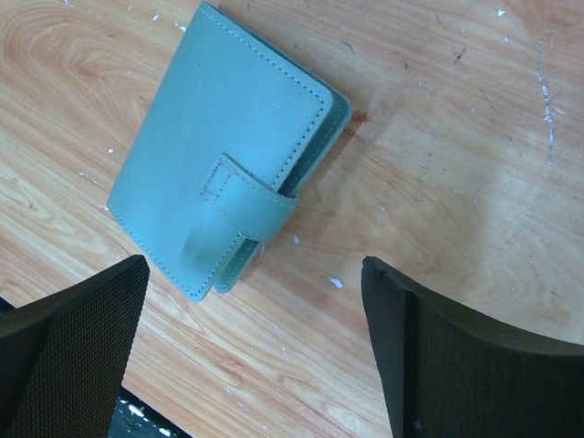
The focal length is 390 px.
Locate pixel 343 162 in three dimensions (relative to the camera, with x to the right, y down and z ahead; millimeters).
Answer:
(21, -23, 165)

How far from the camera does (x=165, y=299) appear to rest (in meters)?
0.21

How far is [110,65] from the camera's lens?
0.19 metres

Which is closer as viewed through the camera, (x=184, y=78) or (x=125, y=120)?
(x=184, y=78)

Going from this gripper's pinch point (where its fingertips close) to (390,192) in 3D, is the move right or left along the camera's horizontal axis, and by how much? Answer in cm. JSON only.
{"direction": "right", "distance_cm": 5.5}

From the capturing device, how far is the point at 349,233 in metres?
0.17

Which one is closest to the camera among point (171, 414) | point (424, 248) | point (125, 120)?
point (424, 248)

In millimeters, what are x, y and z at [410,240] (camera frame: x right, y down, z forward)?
(48, 9, 165)

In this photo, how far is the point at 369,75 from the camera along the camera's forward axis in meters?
0.15

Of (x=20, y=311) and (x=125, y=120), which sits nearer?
(x=20, y=311)

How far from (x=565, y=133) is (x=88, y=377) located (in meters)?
0.17

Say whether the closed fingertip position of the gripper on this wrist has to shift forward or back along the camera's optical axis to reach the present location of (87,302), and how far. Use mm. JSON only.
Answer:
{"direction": "back", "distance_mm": 51}

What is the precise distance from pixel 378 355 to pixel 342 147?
0.08 m

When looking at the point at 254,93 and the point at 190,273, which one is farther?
the point at 190,273

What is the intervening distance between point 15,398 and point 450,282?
150 mm

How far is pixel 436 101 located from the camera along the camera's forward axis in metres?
0.15

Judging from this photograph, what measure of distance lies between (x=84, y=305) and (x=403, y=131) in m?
0.13

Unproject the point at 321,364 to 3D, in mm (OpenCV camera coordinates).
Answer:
(14, 71, 192)

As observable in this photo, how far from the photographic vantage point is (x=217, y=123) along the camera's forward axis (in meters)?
0.15

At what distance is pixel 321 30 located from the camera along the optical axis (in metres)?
0.15

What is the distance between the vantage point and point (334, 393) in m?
0.19

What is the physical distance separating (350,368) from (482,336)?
0.12 meters

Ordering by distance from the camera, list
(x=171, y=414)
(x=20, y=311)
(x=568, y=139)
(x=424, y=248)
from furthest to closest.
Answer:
(x=171, y=414)
(x=424, y=248)
(x=568, y=139)
(x=20, y=311)

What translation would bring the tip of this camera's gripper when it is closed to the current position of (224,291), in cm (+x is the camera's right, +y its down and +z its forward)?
(-1.7, 1.5, 3.4)

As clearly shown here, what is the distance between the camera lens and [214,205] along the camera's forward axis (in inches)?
6.10

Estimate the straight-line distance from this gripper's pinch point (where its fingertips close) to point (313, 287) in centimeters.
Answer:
4.4

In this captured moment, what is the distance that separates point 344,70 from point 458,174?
0.197ft
